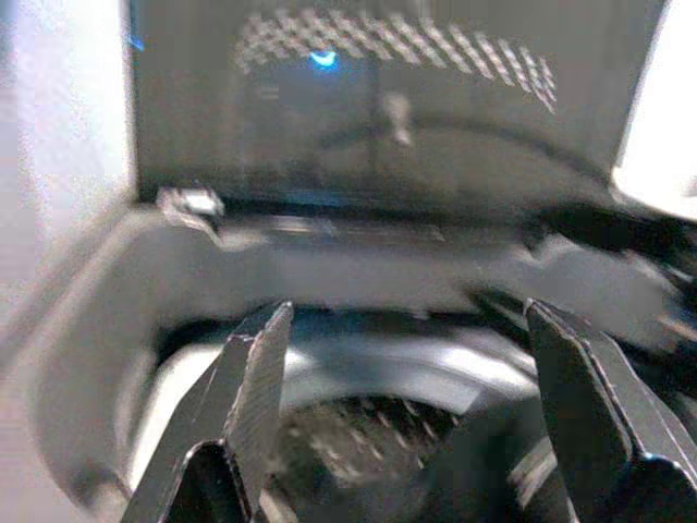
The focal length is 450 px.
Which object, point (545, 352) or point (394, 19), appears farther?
point (394, 19)

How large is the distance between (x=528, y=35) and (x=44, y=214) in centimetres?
51.3

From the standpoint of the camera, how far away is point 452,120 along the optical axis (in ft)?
1.209

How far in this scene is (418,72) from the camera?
1.143ft

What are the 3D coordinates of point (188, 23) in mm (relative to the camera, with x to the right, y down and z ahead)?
(-113, -165, 306)

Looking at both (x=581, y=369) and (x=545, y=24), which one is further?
(x=545, y=24)

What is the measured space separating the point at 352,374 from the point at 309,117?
10.15 inches

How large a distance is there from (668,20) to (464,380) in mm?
371

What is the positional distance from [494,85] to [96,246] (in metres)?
0.321

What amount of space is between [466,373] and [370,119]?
0.853 feet

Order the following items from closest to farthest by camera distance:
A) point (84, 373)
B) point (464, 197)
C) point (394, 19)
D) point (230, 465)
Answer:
point (230, 465) < point (84, 373) < point (394, 19) < point (464, 197)

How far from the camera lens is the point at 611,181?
16.44 inches

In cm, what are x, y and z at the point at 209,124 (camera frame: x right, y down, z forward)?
(-10.7, -10.2, 33.3)

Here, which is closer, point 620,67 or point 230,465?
point 230,465

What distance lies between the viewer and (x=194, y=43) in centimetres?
31.1

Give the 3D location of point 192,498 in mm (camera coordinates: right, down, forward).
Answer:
(-24, 35, 65)

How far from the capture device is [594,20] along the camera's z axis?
35.8cm

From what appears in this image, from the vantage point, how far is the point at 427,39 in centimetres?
34.0

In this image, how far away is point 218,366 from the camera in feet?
0.263

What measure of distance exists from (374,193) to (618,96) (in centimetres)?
23.2

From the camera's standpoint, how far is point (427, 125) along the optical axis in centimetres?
36.7

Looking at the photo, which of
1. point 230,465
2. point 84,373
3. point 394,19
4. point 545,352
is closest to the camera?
point 230,465

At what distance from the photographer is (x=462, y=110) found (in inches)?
14.44
